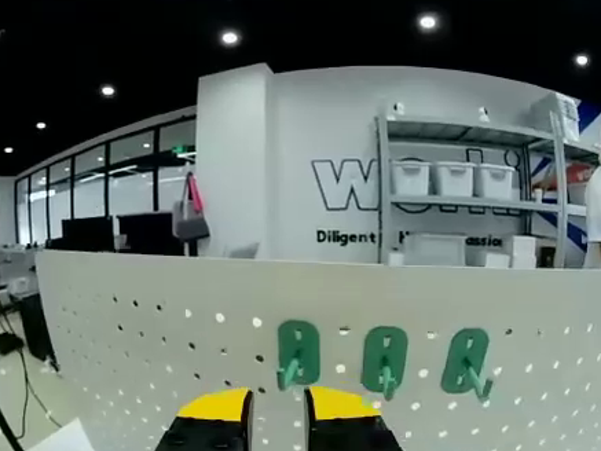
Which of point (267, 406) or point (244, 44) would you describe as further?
point (244, 44)

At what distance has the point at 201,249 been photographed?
8.371ft

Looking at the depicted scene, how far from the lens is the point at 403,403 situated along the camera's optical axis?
0.485 feet

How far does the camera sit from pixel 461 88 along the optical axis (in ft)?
7.488

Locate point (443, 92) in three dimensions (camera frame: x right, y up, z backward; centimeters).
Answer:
(136.8, 128.4, -232.4)

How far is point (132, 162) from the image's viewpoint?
3.579 meters

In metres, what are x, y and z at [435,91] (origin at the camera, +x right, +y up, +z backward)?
(1.286, 1.291, -2.342)

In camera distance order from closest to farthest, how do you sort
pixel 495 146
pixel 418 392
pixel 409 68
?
pixel 418 392, pixel 495 146, pixel 409 68

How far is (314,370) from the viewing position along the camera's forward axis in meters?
0.160

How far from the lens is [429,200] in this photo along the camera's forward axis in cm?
183.9

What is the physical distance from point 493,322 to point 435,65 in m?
3.026

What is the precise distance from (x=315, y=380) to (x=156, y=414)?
16.5 centimetres

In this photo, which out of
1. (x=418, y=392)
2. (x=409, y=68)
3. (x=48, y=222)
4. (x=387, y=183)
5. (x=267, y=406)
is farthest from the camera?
(x=48, y=222)

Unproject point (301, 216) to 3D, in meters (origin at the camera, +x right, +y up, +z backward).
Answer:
(0.013, 0.081, -2.638)

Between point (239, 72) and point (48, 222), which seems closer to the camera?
point (239, 72)

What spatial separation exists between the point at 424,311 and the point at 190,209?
2563 mm

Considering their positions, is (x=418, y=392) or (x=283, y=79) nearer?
(x=418, y=392)

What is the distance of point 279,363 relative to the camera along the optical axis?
6.50 inches

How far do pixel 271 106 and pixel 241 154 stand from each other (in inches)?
22.01

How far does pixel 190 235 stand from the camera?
95.53 inches

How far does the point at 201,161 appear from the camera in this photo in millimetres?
2545

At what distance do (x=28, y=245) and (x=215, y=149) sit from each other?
14.887 feet

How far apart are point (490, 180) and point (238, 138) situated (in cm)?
205.7
